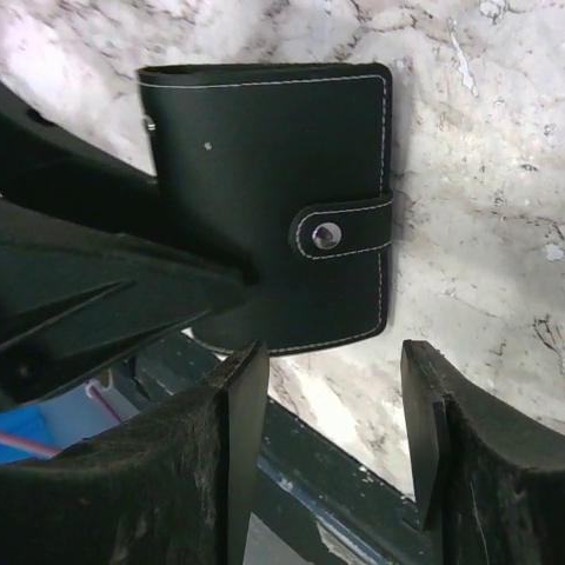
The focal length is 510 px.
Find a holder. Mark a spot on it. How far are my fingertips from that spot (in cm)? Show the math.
Where the fingertips would meet: at (335, 349), depth ≈ 14.9 cm
Holder: at (270, 190), depth ≈ 16.3 cm
Forward = object depth - fingertip depth = 16.3 - 14.9 = 1.4 cm
Right of the fingertips ≈ -2.2 cm
Down from the fingertips ≈ -4.9 cm
Total distance = √(forward² + right² + down²) = √(1.4² + (-2.2)² + (-4.9)²) = 5.6 cm
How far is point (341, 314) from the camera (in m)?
0.197
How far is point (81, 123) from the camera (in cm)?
31.7
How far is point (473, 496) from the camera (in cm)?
6.8
